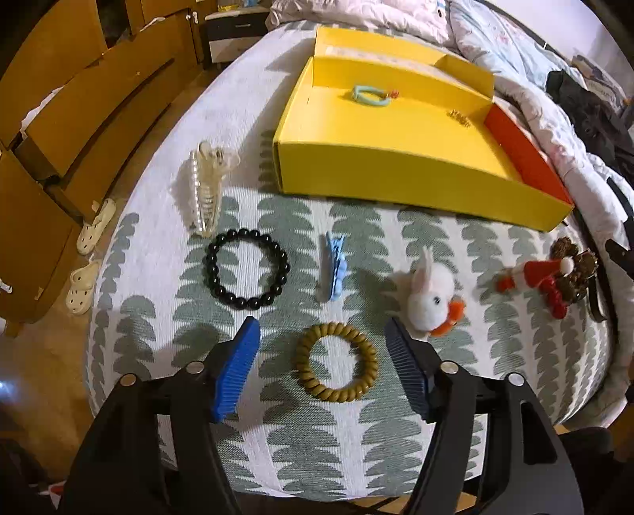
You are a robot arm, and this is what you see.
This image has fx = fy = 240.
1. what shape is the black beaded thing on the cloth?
a round ring
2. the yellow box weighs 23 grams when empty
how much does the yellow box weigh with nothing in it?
23 grams
3. point x=183, y=386 vs the blue clip located at x=335, y=265, which is further away
the blue clip located at x=335, y=265
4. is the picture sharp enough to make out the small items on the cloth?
yes, the small items are in fairly clear focus.
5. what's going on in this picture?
two black gripper arms with blue pads reach over a tree-patterned cloth scattered with hair accessories, small trinkets and an open yellow box.
